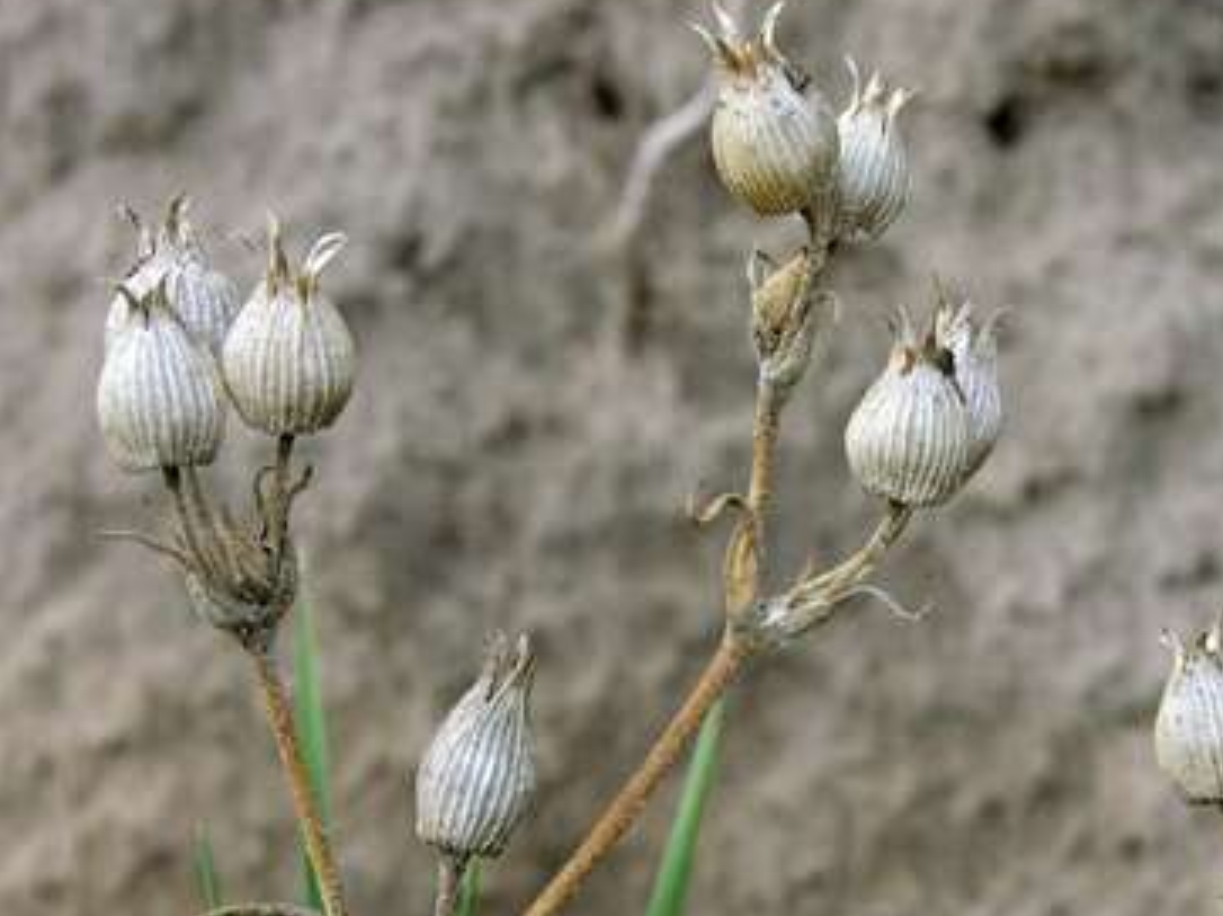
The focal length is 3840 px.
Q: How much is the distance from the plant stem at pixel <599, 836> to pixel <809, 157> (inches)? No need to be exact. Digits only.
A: 2
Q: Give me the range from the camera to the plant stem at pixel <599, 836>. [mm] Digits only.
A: 249
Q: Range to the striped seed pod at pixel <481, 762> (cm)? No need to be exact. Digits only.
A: 25
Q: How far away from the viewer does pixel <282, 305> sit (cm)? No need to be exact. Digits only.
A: 25
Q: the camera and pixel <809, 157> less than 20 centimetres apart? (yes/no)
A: no
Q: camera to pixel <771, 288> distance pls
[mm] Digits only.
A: 259
